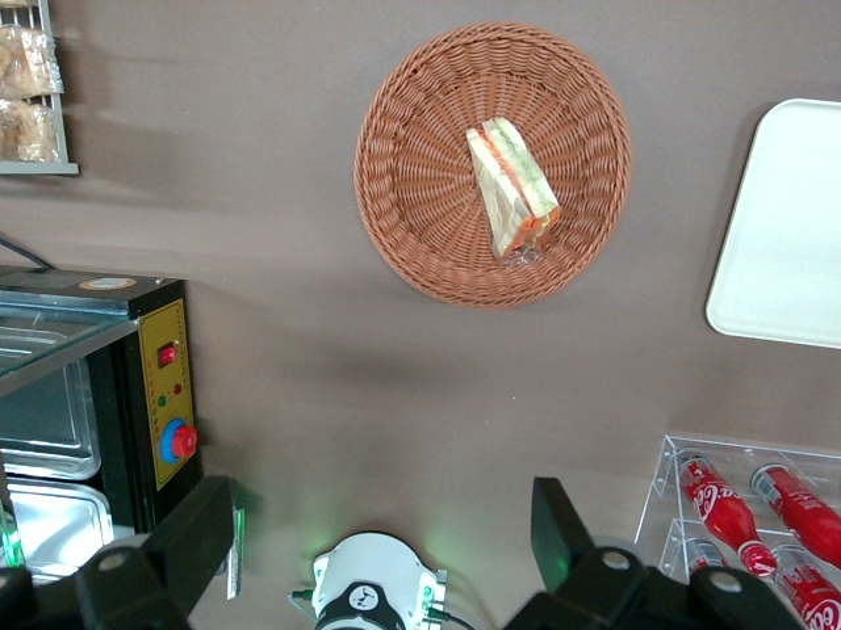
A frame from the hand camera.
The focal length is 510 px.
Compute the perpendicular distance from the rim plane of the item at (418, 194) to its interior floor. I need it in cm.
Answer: 4.7
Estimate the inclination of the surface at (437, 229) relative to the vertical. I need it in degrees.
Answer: 88
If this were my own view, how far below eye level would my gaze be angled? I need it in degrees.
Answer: 74
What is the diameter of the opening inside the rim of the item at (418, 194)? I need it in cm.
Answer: 27.7
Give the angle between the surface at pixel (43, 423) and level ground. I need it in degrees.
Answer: 2
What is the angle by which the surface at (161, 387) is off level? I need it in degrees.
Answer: 89
